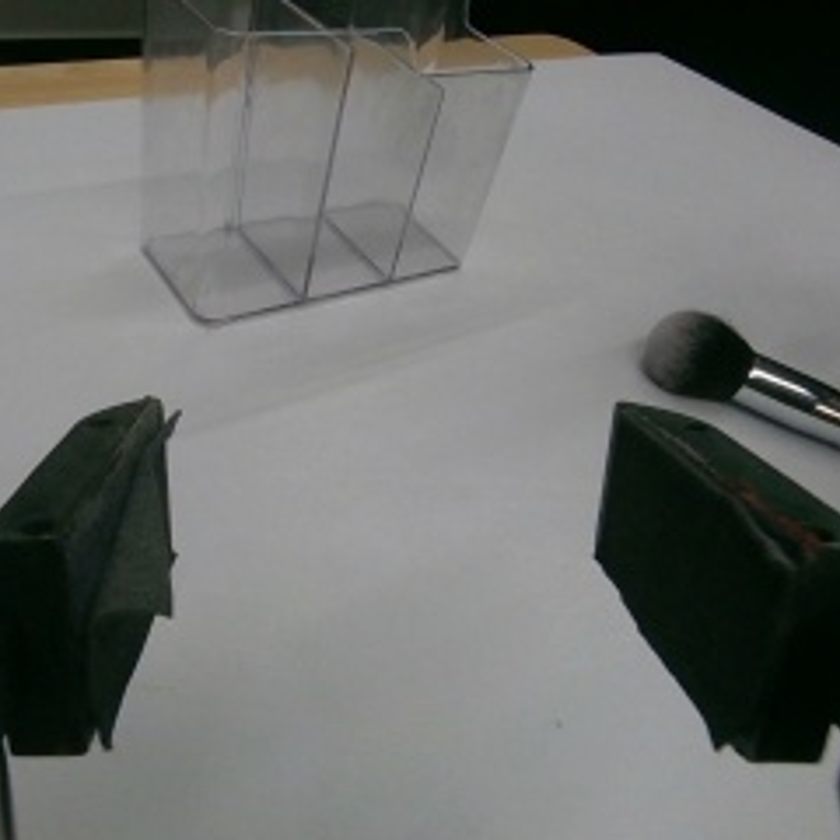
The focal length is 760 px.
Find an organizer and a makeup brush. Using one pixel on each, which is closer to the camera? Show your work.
Organizer: at (330, 106), depth ≈ 23.3 cm
Makeup brush: at (701, 358), depth ≈ 28.4 cm
Comparison: 23.3 < 28.4
Closer to the camera: organizer
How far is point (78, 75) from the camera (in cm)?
45.4
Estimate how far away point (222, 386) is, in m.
0.25
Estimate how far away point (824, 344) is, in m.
0.34
